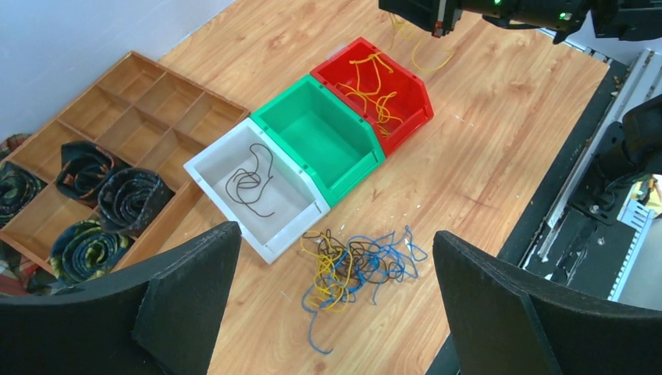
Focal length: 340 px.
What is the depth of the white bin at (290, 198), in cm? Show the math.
True size: about 18.5 cm
Edge pixels: (217, 140), (301, 234)
Apparent size = sqrt((301 - 217)^2 + (234 - 140)^2) = 126 px
Distance from the camera = focal length * true size / apparent size = 340 * 18.5 / 126 = 49.9 cm
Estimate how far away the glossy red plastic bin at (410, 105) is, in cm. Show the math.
True size: about 18.1 cm
Edge pixels: (341, 50), (415, 129)
Apparent size = sqrt((415 - 341)^2 + (129 - 50)^2) = 108 px
Distance from the camera = focal length * true size / apparent size = 340 * 18.1 / 108 = 57.0 cm
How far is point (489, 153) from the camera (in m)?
0.58
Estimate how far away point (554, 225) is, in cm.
52.8
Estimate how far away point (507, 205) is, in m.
0.54
